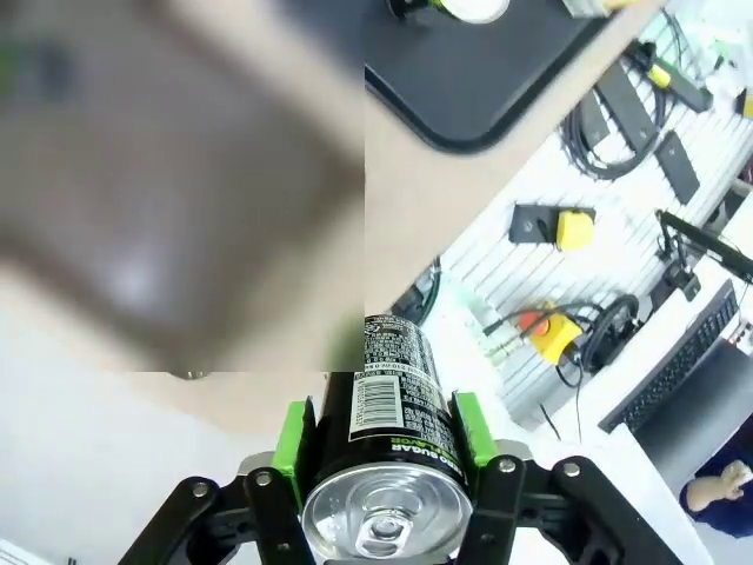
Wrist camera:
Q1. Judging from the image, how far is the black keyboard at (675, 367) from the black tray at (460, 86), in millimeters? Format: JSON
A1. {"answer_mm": 841}

